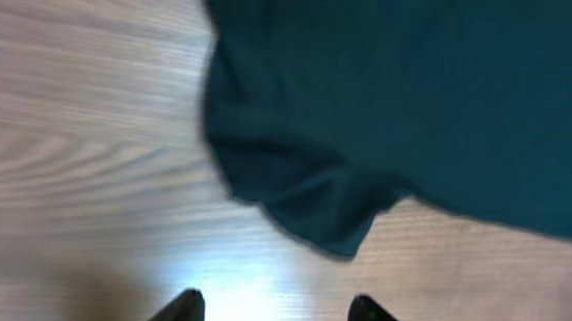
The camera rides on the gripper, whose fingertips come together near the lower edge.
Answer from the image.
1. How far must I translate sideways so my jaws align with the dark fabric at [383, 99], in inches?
right by 3.6 inches
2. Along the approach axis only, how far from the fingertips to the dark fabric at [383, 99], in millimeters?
227 millimeters
